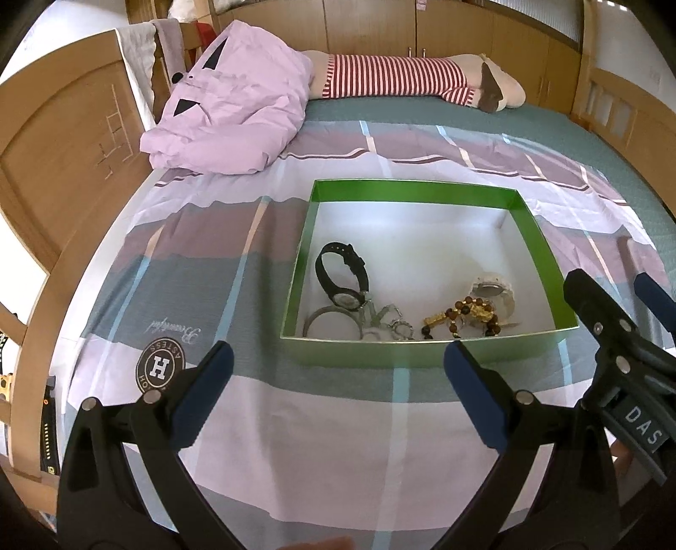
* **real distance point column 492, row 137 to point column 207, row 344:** 72.8cm.
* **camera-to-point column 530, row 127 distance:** 62.3cm.
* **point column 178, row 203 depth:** 43.0cm.
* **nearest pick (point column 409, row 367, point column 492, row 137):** Point column 409, row 367.
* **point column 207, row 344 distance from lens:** 25.4cm.
